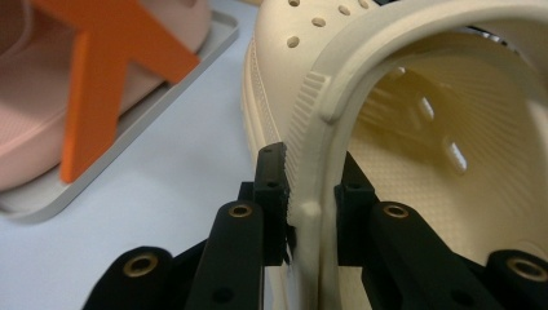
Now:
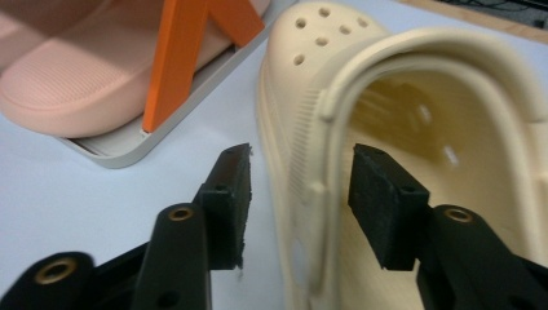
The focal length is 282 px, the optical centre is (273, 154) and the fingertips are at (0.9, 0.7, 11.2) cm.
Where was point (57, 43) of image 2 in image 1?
out of view
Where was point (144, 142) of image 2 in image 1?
[63, 194]
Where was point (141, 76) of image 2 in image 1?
[57, 124]
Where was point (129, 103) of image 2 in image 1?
[44, 154]
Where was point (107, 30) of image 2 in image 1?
[21, 72]
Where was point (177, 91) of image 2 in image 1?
[99, 135]
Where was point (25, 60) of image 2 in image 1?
out of view
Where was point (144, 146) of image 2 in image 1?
[63, 198]
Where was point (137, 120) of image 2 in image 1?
[53, 171]
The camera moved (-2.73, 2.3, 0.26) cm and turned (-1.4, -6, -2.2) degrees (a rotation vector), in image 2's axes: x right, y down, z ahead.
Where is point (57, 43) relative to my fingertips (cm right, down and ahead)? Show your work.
In image 1: out of view, so can't triangulate
Depth by eye ~ 19.0 cm
Right of the camera ~ -14.7 cm
Down from the camera ~ -7.6 cm
Offset = (right, down, depth) - fingertips = (-14.7, -7.6, 19.0) - (0.9, 0.7, 11.2) = (-15.6, -8.3, 7.8) cm
Would closing now pinch that exact spot? no
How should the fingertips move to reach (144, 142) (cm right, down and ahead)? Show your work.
In image 1: (63, 194)
Lens distortion: small
With the camera's turn undone = (63, 194) rotated by (1.4, 6, 2.2) degrees = (105, 178)
Parallax in x = 105 - 144 = -39 px
Pixels from centre = 105 - 273 = -168 px
Depth = (focal length * move right - pixels from centre * move ahead) / parallax = (282 * (-2.73) - (-168) * 0.26) / (-39) = (-769.86 - (-43.68)) / (-39) = -726.18 / (-39) = 18.6 cm
Right of the camera = (x - centre x) * depth / focal length = (144 - 273) * 18.6 / 282 = -8.5 cm
Down from the camera = (y - centre y) * depth / focal length = (142 - 154) * 18.6 / 282 = -0.8 cm
Offset = (right, down, depth) - fingertips = (-8.5, -0.8, 18.6) - (0.9, 0.7, 11.2) = (-9.4, -1.5, 7.4) cm
Would closing now pinch that exact spot? no
